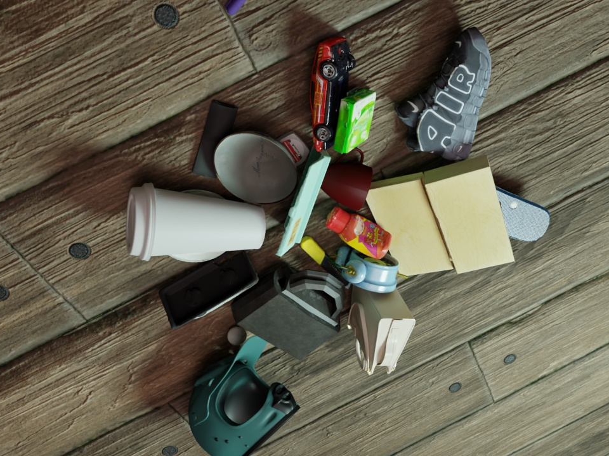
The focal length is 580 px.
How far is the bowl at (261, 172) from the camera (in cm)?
102.3
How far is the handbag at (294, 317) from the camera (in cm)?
119.7
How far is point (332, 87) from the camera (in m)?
0.969
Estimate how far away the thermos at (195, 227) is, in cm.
101.8
